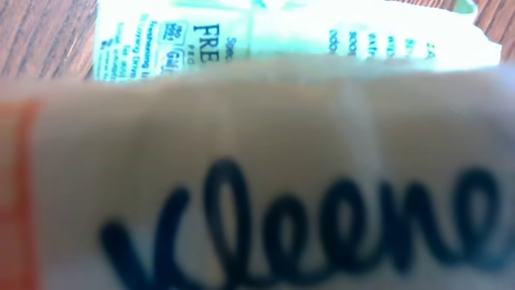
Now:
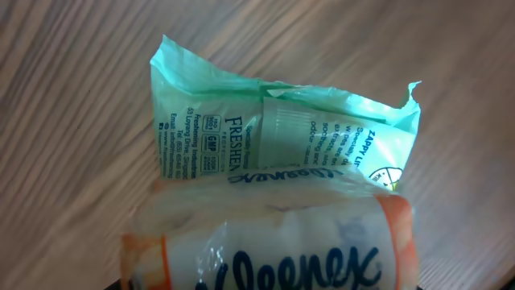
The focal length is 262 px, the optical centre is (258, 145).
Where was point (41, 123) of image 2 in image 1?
out of view
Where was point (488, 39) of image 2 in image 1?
out of view
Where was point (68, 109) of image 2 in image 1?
out of view
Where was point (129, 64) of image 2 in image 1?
out of view
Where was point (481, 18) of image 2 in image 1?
out of view
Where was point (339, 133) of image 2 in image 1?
moved
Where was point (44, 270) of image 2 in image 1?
out of view
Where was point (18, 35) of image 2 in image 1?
out of view
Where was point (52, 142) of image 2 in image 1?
out of view
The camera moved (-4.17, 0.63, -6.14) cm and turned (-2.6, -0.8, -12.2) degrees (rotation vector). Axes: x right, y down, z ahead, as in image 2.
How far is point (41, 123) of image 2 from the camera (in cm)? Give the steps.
Match in image 1: out of view, so can't triangulate
Depth ~ 19.0 cm
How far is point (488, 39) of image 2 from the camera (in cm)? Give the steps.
Match in image 1: out of view, so can't triangulate
Depth ~ 21.1 cm
